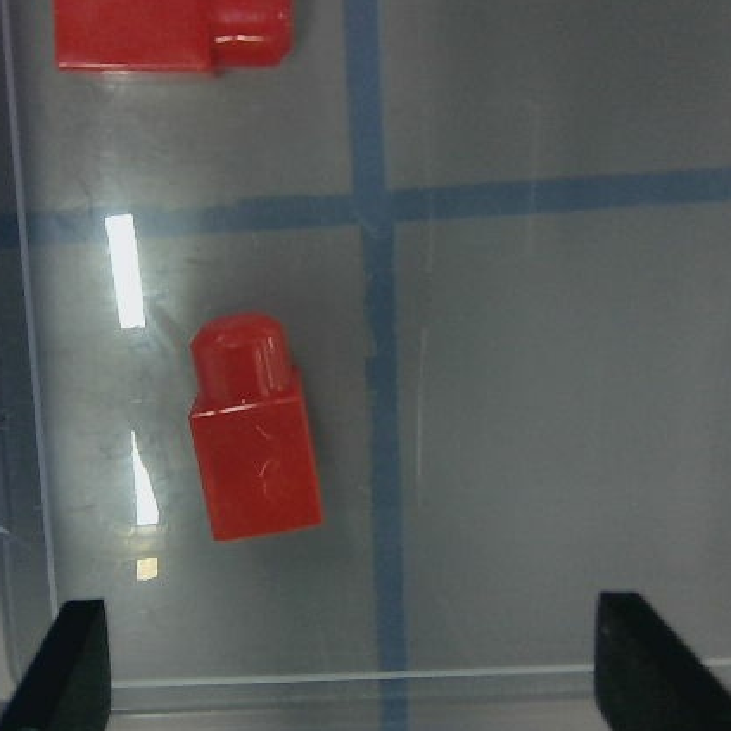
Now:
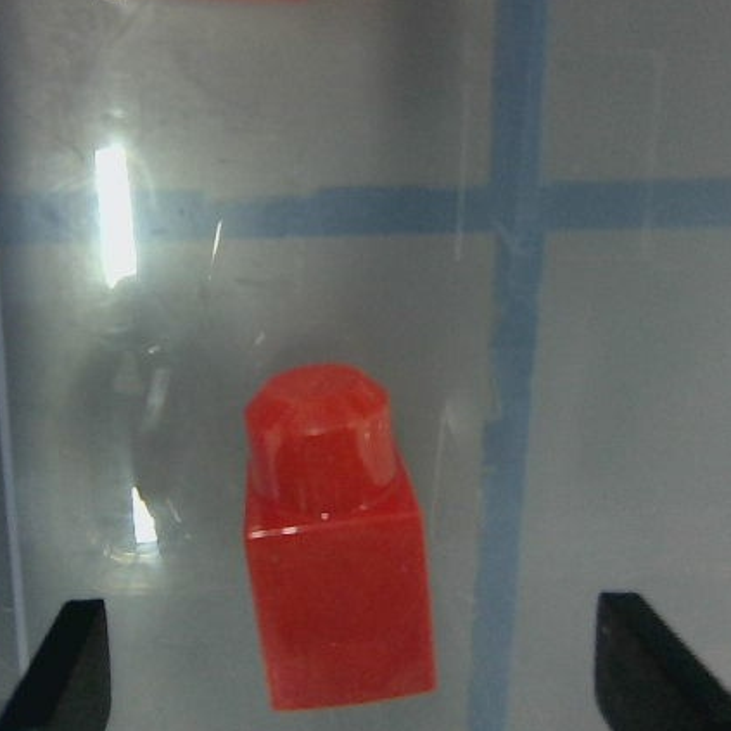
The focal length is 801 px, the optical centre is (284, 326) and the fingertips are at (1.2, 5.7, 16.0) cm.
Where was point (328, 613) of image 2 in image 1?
[245, 468]
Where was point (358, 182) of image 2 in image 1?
[263, 194]
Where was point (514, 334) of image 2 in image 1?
[379, 295]
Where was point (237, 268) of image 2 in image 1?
[186, 253]
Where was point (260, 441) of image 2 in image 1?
[198, 356]
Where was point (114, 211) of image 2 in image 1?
[104, 219]
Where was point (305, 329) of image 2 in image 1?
[233, 292]
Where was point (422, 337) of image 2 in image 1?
[315, 297]
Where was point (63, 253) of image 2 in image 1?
[71, 248]
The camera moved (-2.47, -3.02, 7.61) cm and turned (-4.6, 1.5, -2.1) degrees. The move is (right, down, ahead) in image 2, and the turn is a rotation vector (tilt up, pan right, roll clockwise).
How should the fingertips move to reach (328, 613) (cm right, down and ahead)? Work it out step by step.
Same point in image 1: (245, 468)
Lens distortion: small
With the camera's turn undone = (245, 468) rotated by (4.6, -1.5, 2.1) degrees = (221, 401)
Disparity in y = 401 - 613 = -212 px
Pixels from centre = 401 - 326 = 75 px
Depth = (focal length × move down - pixels from centre × move ahead) / disparity = (801 × (-3.02) - 75 × 7.61) / (-212) = (-2419.02 - 570.75) / (-212) = -2989.77 / (-212) = 14.1 cm
Right of the camera = (x - centre x) × depth / focal length = (328 - 284) × 14.1 / 801 = 0.8 cm
Down from the camera = (y - centre y) × depth / focal length = (613 - 326) × 14.1 / 801 = 5.1 cm
From the fingertips = (right, down, depth) - fingertips = (0.8, 5.1, 14.1) - (1.2, 5.7, 16.0) = (-0.4, -0.6, -1.9) cm
Would closing now pinch that exact spot? yes
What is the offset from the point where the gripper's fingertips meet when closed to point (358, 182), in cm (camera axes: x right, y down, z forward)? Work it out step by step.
Same point in image 1: (263, 194)
Lens distortion: small
With the camera's turn undone = (263, 194) rotated by (4.6, -1.5, 2.1) degrees = (248, 126)
Disparity in x = 248 - 358 = -110 px
Pixels from centre = 248 - 284 = -36 px
Depth = (focal length × move right - pixels from centre × move ahead) / disparity = (801 × (-2.47) - (-36) × 7.61) / (-110) = (-1978.47 - (-273.96)) / (-110) = -1704.51 / (-110) = 15.5 cm
Right of the camera = (x - centre x) × depth / focal length = (358 - 284) × 15.5 / 801 = 1.4 cm
Down from the camera = (y - centre y) × depth / focal length = (182 - 326) × 15.5 / 801 = -2.8 cm
From the fingertips = (right, down, depth) - fingertips = (1.4, -2.8, 15.5) - (1.2, 5.7, 16.0) = (0.2, -8.5, -0.5) cm
Would closing now pinch that exact spot? no
